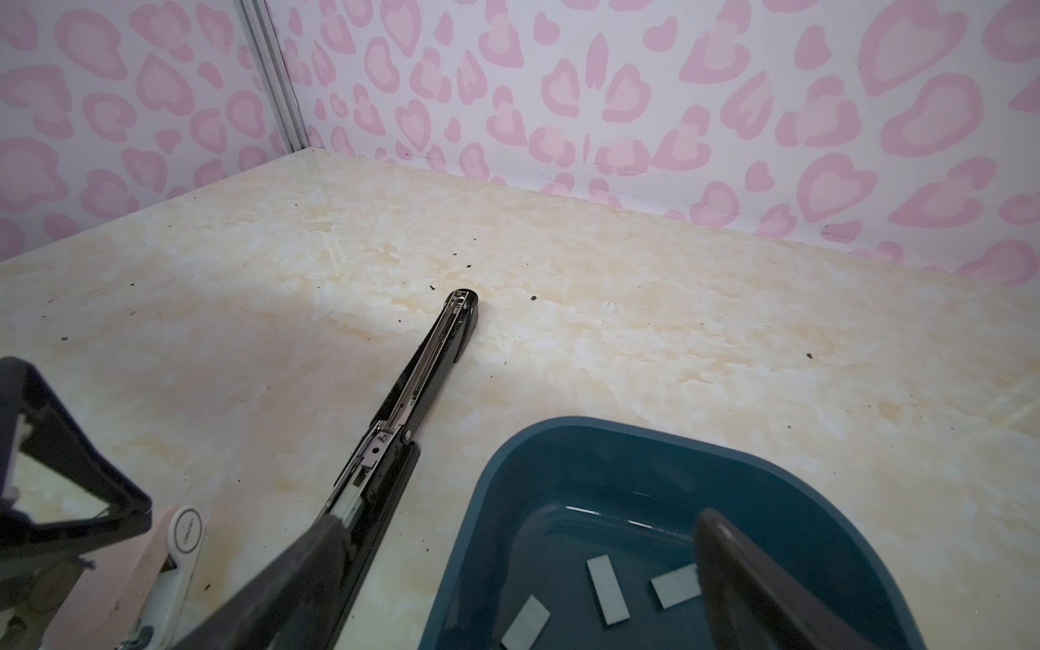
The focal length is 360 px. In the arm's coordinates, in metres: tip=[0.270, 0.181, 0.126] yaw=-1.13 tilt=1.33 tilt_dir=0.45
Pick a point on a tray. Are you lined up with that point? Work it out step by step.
Tray: at (619, 444)
Spot straight below the gripper: (517, 643)
Offset right in the picture ≈ 0.053 m
Offset up in the picture ≈ 0.065 m
Picture right, in the arm's axes = (cos(yaw), sin(yaw)) = (cos(-1.13), sin(-1.13)) = (0.427, -0.904)
Picture up, in the arm's axes = (-sin(yaw), cos(yaw)) = (0.904, 0.427)
Move = offset right * picture right + offset up * picture up = 0.053 * (0.427, -0.904) + 0.065 * (0.904, 0.427) = (0.081, -0.020) m
New position = tip + move = (0.270, 0.181) + (0.081, -0.020) = (0.351, 0.161) m
Length of the move = sqrt(0.081^2 + (-0.020)^2) = 0.083 m
Lined up (within 0.02 m)? 0.083 >= 0.02, so no
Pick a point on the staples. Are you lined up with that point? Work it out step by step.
Staples: at (608, 588)
Spot straight below the gripper: (517, 643)
Offset right in the picture ≈ 0.046 m
Offset up in the picture ≈ 0.020 m
Picture right, in the arm's axes = (cos(yaw), sin(yaw)) = (cos(-1.13), sin(-1.13)) = (0.427, -0.904)
Picture up, in the arm's axes = (-sin(yaw), cos(yaw)) = (0.904, 0.427)
Move = offset right * picture right + offset up * picture up = 0.046 * (0.427, -0.904) + 0.020 * (0.904, 0.427) = (0.038, -0.033) m
New position = tip + move = (0.270, 0.181) + (0.038, -0.033) = (0.308, 0.148) m
Length of the move = sqrt(0.038^2 + (-0.033)^2) = 0.050 m
Lined up (within 0.02 m)? 0.050 >= 0.02, so no
